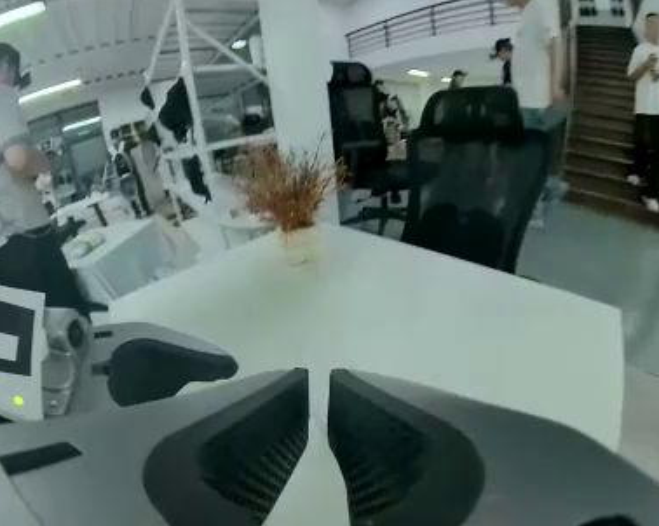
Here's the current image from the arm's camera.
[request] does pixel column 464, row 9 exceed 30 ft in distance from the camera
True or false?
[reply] False.
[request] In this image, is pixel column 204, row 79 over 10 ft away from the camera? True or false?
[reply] False.
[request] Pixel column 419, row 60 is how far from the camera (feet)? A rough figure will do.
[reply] 16 ft.
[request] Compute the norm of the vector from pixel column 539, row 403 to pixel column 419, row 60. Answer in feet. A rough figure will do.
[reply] 22 ft.
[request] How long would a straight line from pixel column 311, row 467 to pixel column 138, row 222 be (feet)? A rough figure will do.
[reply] 6 ft.
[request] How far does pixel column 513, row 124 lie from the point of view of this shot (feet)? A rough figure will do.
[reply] 2 ft.
